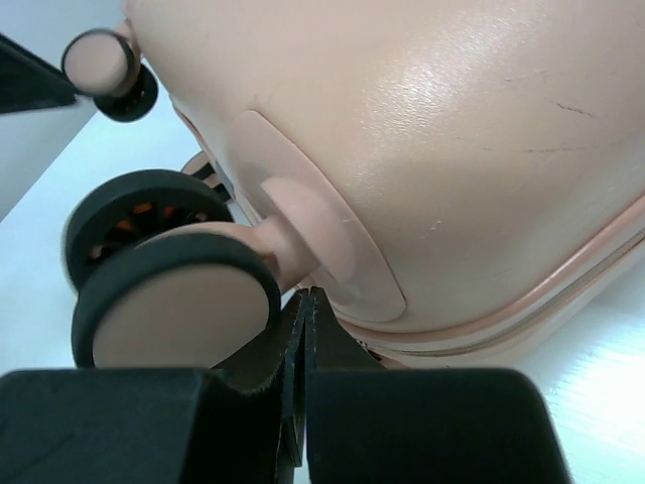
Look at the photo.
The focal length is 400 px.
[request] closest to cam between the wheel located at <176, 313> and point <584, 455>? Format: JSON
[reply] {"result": "wheel located at <176, 313>"}
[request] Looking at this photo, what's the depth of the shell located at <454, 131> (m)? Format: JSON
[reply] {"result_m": 0.106}
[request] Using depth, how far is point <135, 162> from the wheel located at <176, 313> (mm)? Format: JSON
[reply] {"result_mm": 583}
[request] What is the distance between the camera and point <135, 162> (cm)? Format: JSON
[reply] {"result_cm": 61.9}
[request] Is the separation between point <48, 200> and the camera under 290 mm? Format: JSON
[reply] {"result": false}
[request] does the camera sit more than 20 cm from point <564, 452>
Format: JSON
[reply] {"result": true}
